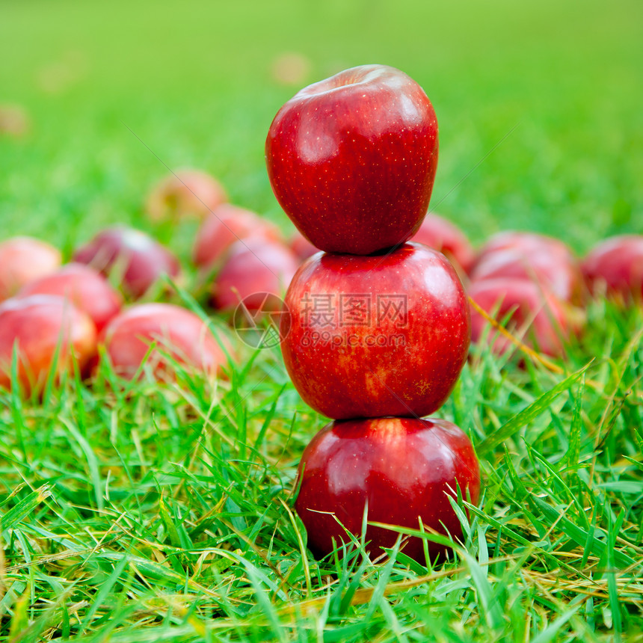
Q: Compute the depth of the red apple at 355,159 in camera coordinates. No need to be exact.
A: The camera is 39 centimeters from the red apple at 355,159.
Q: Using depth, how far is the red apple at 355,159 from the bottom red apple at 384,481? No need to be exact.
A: Estimated: 13 centimeters.
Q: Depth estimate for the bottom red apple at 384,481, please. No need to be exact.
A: It's roughly 41 centimeters from the lens.
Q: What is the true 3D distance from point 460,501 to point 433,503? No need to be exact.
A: Best guess: 1 centimeter.
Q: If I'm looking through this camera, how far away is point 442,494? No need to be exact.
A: About 41 centimeters from the camera.
